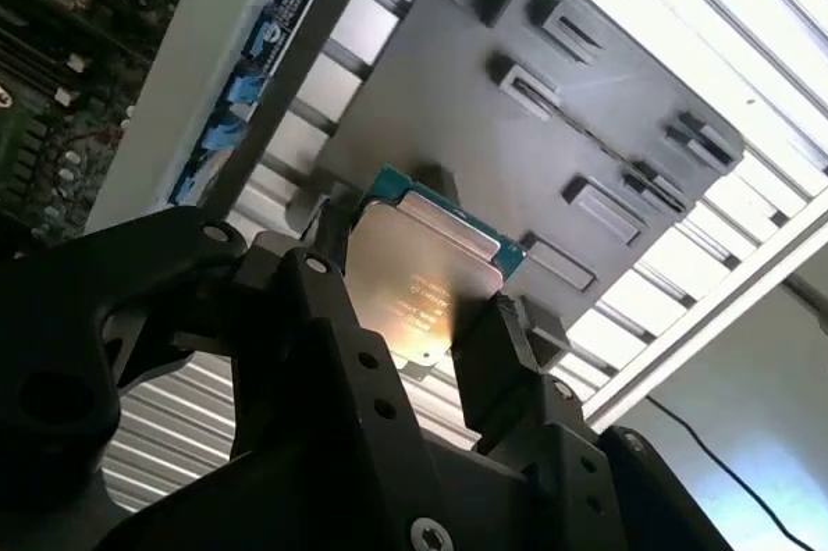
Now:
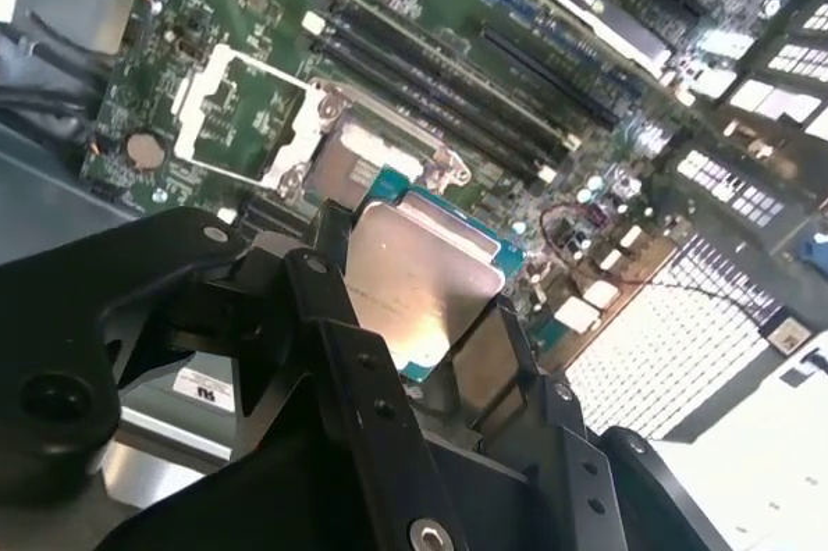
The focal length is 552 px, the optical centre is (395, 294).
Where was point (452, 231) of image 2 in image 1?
moved
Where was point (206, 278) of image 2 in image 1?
on the gripper
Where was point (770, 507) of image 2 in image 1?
hidden
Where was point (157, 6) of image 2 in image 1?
out of view
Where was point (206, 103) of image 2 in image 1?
out of view
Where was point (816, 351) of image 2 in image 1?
hidden
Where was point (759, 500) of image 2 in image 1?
hidden
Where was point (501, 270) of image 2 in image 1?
moved
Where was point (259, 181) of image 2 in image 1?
out of view
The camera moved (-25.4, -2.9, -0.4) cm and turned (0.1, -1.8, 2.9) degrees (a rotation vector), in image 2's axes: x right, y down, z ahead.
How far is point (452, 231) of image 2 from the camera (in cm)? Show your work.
Match in image 1: it moved, so can't triangulate
Estimated depth ~ 13.8 cm
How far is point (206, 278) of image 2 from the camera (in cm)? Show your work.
Match in image 1: it moves with the camera, so can't triangulate
Estimated depth ~ 9.8 cm
